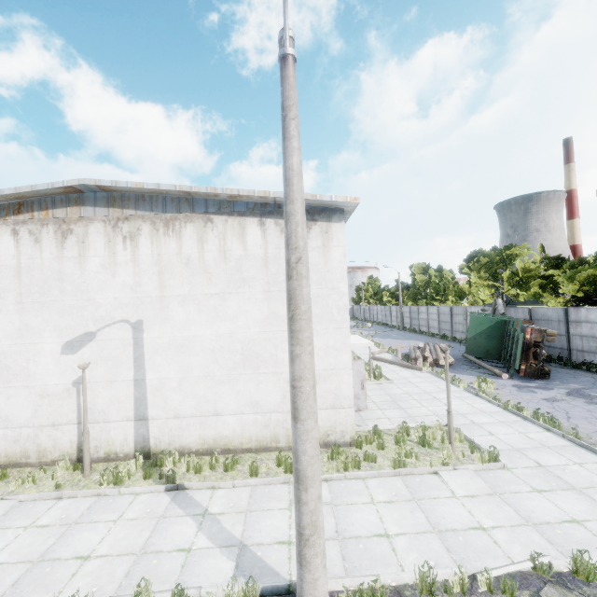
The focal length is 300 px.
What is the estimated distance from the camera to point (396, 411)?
12.8m

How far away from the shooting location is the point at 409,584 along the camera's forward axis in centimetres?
503

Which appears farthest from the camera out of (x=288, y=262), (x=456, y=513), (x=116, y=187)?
(x=116, y=187)

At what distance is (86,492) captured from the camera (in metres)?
7.88

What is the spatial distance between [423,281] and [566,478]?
40665 mm

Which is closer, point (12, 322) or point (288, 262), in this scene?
point (288, 262)

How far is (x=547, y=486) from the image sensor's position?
7410 millimetres

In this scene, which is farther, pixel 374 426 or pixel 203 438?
pixel 374 426

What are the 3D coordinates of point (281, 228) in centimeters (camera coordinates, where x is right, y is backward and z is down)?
(-58, -999, -236)

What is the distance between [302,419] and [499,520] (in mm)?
5573

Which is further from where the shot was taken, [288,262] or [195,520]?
[195,520]

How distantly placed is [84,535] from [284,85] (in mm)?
9696

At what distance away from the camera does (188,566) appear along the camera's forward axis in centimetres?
555

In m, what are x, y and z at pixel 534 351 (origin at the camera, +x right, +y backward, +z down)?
(13.12, -16.56, 2.92)

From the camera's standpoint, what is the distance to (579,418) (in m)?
11.3

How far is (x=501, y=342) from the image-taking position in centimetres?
2152

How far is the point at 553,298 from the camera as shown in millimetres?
26375

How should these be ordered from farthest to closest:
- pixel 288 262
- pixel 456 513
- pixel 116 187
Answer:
pixel 116 187 > pixel 456 513 > pixel 288 262

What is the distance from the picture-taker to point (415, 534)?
611 cm

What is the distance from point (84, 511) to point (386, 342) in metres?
30.4

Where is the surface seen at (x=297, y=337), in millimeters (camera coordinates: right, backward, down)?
(-20, -4344, 563)

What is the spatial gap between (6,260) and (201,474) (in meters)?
9.23

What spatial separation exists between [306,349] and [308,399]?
723 millimetres
